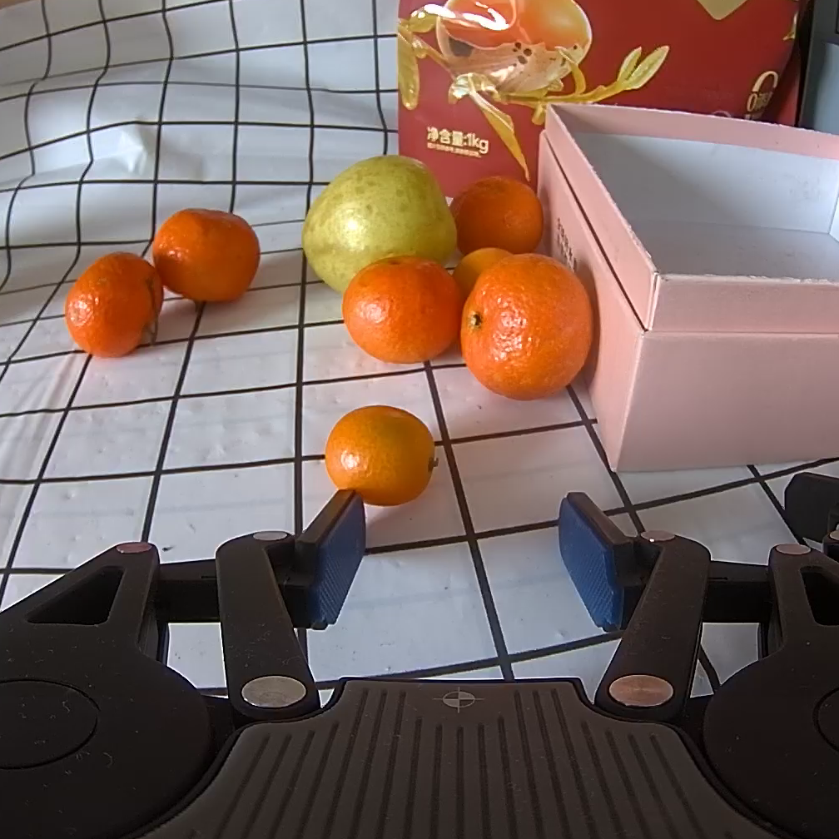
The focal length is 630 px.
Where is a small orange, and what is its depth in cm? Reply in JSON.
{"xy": [380, 454], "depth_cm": 16.2}
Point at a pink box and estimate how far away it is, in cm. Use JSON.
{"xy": [821, 386], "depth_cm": 16.7}
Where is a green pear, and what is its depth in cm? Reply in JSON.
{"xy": [378, 221], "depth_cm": 23.4}
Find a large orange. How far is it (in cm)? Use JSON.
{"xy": [526, 325], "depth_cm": 19.0}
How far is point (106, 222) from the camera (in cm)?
31.8
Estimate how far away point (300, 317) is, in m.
0.259
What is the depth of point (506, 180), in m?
0.293
